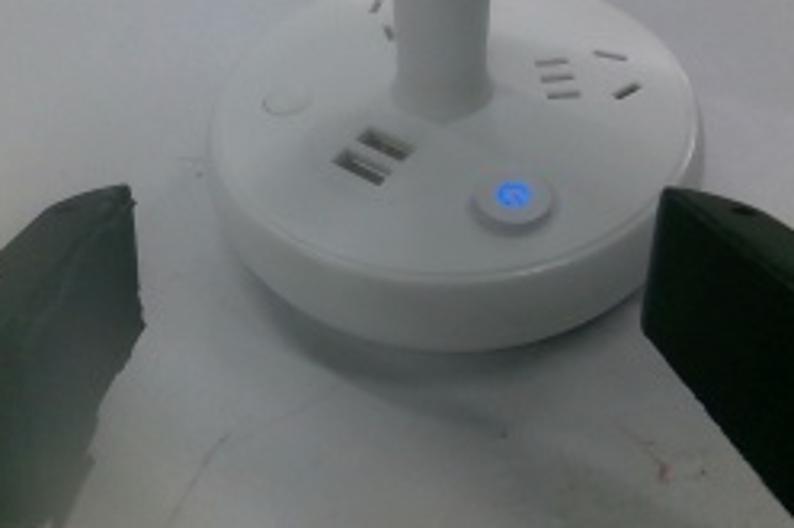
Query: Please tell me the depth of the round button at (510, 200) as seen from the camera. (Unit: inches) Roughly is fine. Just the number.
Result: 5
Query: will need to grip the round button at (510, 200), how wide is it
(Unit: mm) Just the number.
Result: 15
